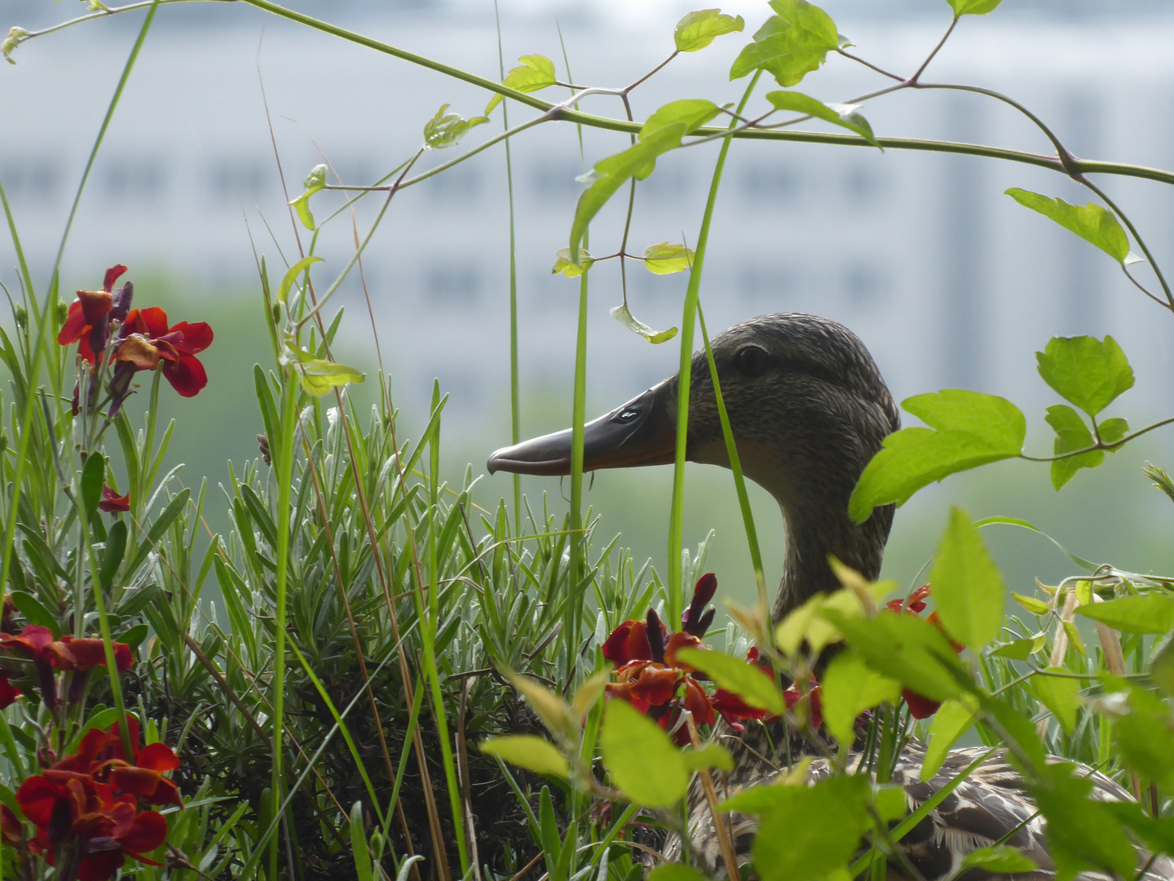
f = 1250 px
Work out how far point (298, 693) is from the camera's viewpoint.
(A) 50.1 centimetres
(B) 5.5 centimetres
(C) 11.4 centimetres
(D) 23.9 centimetres
Answer:
A
Work out how far point (973, 607) is from the camera's viewpoint.
(A) 31.5 centimetres
(B) 22.5 centimetres
Answer:
B
Work out how far the green leaf at pixel (939, 445) is from the camera's viewpoint.
(A) 139.2 centimetres
(B) 65.3 centimetres
(C) 30.6 centimetres
Answer:
C
Work out how far the green grass blade at pixel (683, 376) is from the camera's viewpoint.
(A) 37.9 centimetres
(B) 19.5 centimetres
Answer:
A
